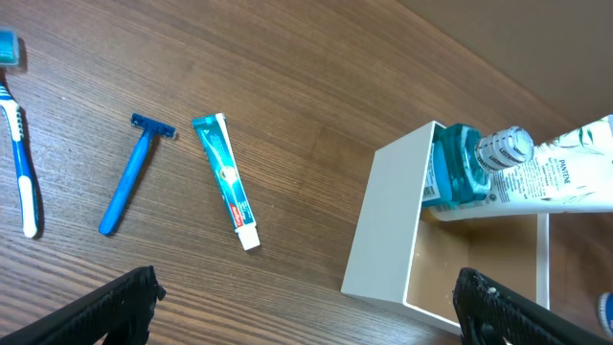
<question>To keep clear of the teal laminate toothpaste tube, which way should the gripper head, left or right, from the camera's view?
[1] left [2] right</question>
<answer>[2]</answer>
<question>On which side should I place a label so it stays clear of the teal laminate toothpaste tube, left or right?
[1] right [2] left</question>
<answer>[1]</answer>
